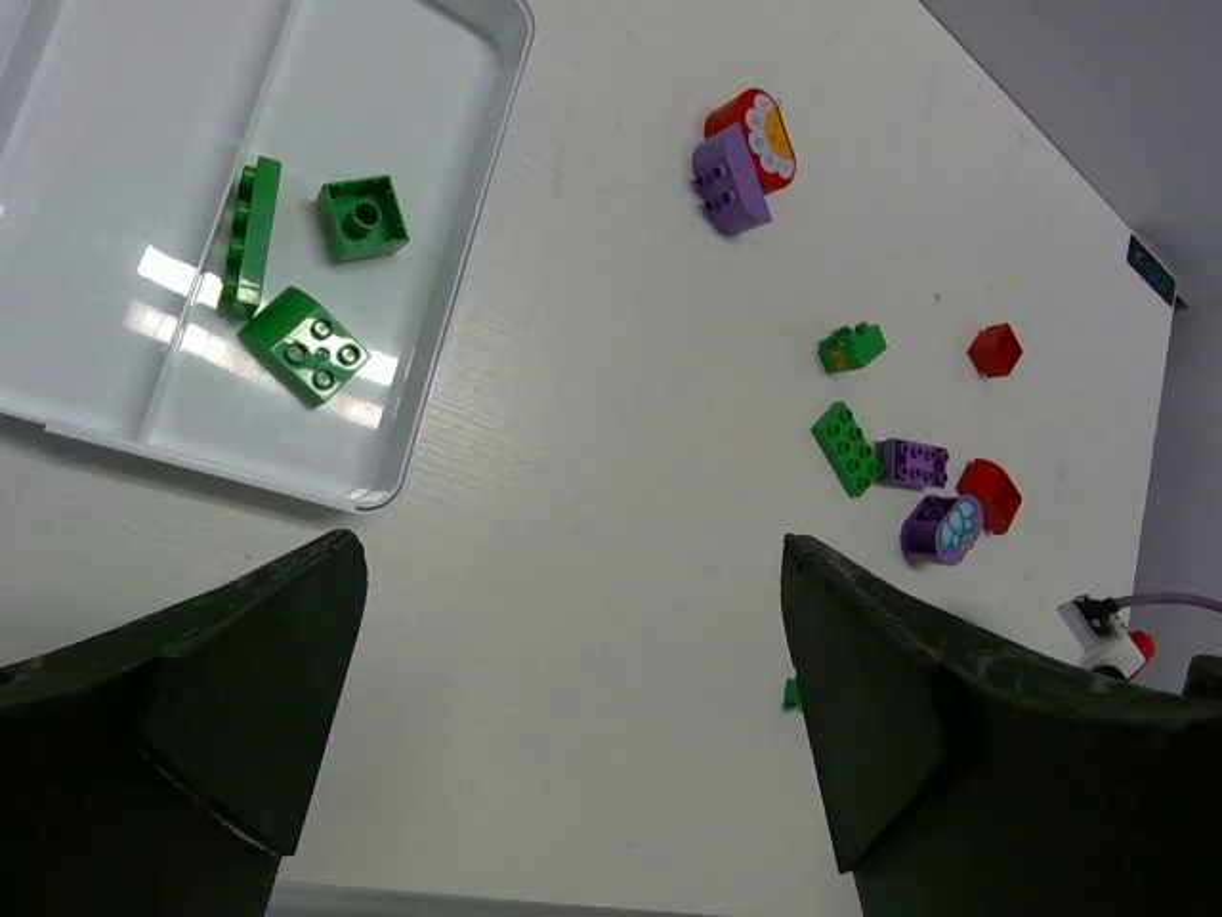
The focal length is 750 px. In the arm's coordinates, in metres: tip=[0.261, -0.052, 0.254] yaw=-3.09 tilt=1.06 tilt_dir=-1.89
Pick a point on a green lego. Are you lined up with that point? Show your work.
Green lego: at (294, 335)
Spot straight below the gripper: (308, 530)
Gap right in the image ≈ -0.013 m
Gap up in the image ≈ 0.087 m
Image right, in the arm's axes = (cos(yaw), sin(yaw)) = (cos(-3.09), sin(-3.09)) = (-0.999, -0.052)
Image up, in the arm's axes = (-sin(yaw), cos(yaw)) = (0.052, -0.999)
Move = gap right · image right + gap up · image up = -0.013 · (-0.999, -0.052) + 0.087 · (0.052, -0.999) = (0.018, -0.086) m
New position = tip + move = (0.261, -0.052) + (0.018, -0.086) = (0.279, -0.138) m
Length of the move = √(0.018² + (-0.086)²) = 0.088 m
Lined up (within 0.02 m)? 0.088 ≥ 0.02, so no
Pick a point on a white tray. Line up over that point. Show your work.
White tray: at (138, 104)
Spot straight below the gripper: (308, 530)
Gap right in the image ≈ -0.077 m
Gap up in the image ≈ 0.182 m
Image right, in the arm's axes = (cos(yaw), sin(yaw)) = (cos(-3.09), sin(-3.09)) = (-0.999, -0.052)
Image up, in the arm's axes = (-sin(yaw), cos(yaw)) = (0.052, -0.999)
Move = gap right · image right + gap up · image up = -0.077 · (-0.999, -0.052) + 0.182 · (0.052, -0.999) = (0.086, -0.178) m
New position = tip + move = (0.261, -0.052) + (0.086, -0.178) = (0.347, -0.230) m
Length of the move = √(0.086² + (-0.178)²) = 0.198 m
Lined up before the move (within 0.02 m)? 0.198 ≥ 0.02, so no
